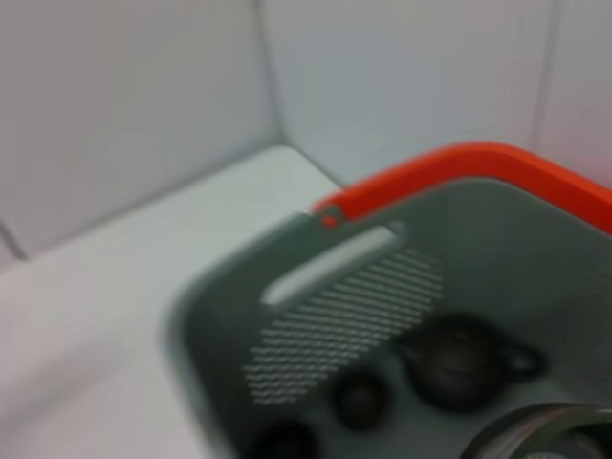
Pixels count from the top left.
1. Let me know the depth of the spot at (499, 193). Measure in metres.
0.395 metres
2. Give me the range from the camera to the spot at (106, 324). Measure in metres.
0.578 metres
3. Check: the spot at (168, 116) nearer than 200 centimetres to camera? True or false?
true
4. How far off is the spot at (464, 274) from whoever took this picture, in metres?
0.458 metres
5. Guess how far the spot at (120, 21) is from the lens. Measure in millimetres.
590 millimetres
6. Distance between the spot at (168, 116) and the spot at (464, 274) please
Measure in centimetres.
39.6 centimetres
